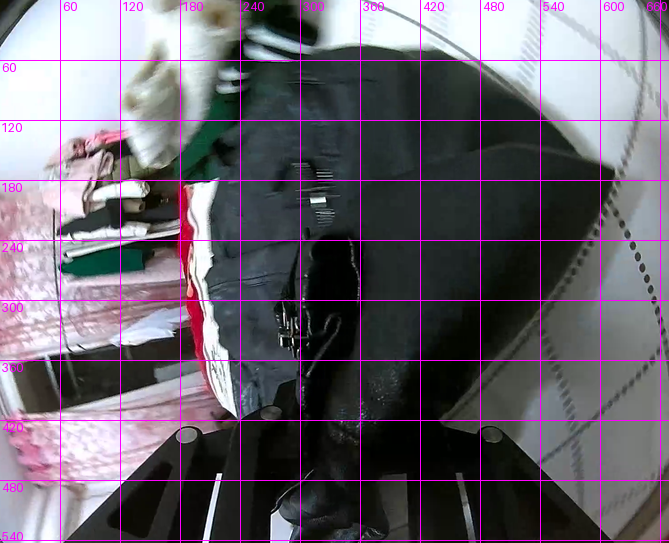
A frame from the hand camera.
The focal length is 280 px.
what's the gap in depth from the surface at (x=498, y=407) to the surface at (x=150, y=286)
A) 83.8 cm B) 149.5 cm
B)
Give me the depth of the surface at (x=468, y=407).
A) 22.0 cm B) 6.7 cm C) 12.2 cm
C)
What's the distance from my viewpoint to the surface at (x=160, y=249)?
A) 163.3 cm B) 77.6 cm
A)
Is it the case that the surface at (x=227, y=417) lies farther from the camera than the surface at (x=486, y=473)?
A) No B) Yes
B)
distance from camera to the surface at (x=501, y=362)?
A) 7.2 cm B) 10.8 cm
B)
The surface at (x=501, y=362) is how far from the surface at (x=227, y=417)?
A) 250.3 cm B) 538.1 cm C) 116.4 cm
A)
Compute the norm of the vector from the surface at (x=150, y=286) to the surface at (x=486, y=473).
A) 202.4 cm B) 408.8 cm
A)
